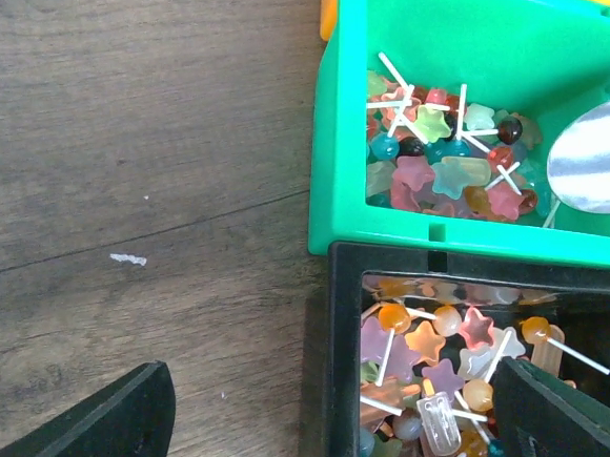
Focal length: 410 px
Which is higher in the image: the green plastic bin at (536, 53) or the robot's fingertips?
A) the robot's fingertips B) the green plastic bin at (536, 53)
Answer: B)
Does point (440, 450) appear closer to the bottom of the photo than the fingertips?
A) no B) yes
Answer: B)
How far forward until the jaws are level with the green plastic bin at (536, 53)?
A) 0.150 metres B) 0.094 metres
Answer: A)
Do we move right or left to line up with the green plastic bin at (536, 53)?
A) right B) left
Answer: A)
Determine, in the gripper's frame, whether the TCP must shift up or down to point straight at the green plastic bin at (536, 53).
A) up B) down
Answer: A)
